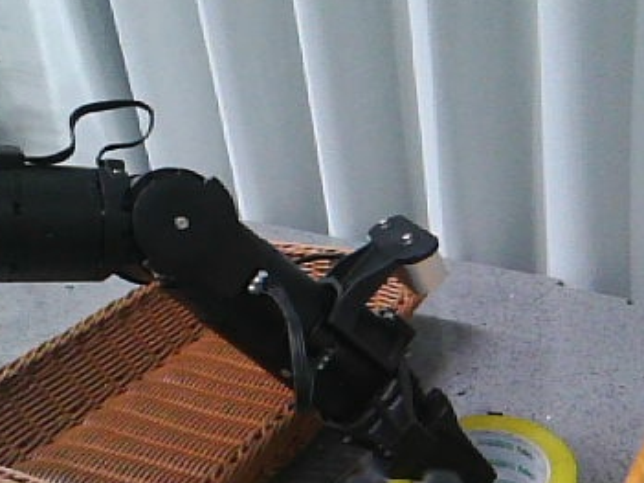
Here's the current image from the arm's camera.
Tell me whether the spot at (221, 318) is closer to the camera than the spot at (37, 4). Yes or no?
Yes
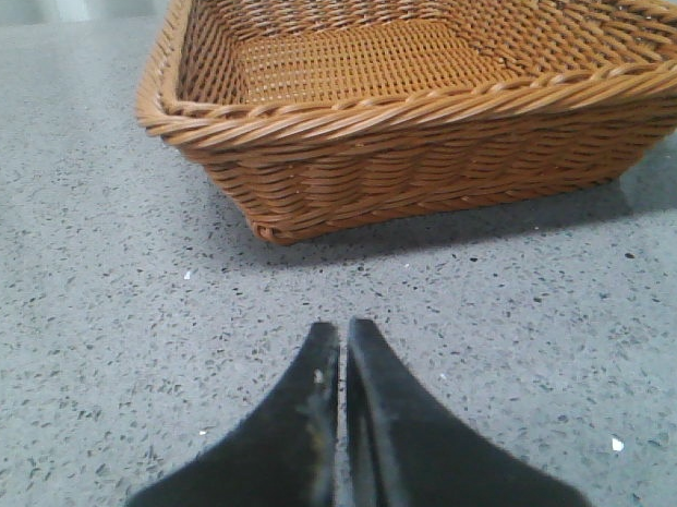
Tell me whether the table at (99, 321) is closer to the camera than the spot at (52, 164). Yes or no?
Yes
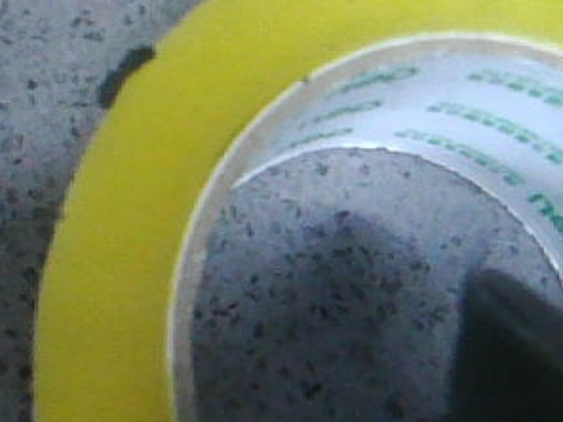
Tell me whether the spot at (428, 343) is closer to the camera than the spot at (244, 105). Yes or no?
No
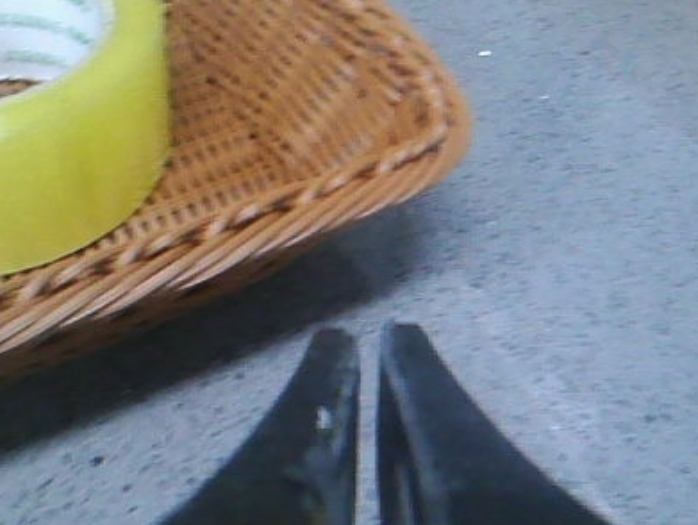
Tell me whether the brown wicker basket at (331, 93) is closer to the camera than the spot at (666, 113). Yes or no?
Yes
